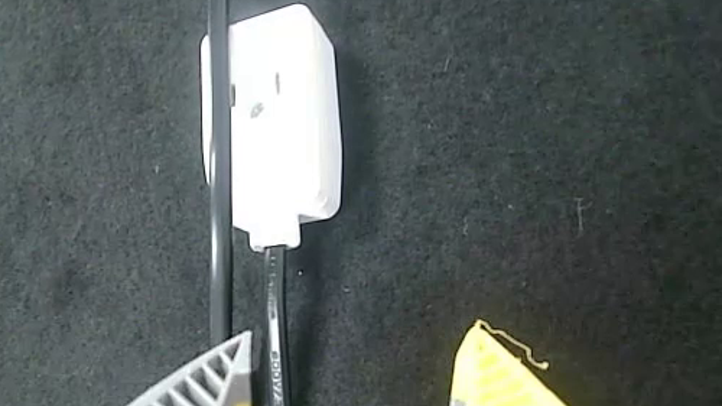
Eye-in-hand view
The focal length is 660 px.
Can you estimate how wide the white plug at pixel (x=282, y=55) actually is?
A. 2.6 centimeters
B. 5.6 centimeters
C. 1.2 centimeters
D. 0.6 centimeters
A

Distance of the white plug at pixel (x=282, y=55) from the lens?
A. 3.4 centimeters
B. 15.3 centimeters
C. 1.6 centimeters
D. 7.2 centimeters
B

